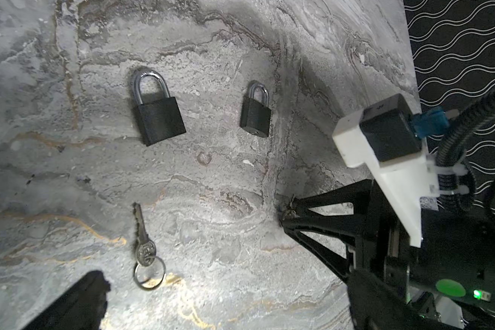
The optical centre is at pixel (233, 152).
Along the camera's axes (x right, y up, z backward), how many mm is the silver key from the gripper's fingertips in x, in y, and in z? Make each value positive if it lies on that axis's positive side of the fingertips. (-58, -14, -78)
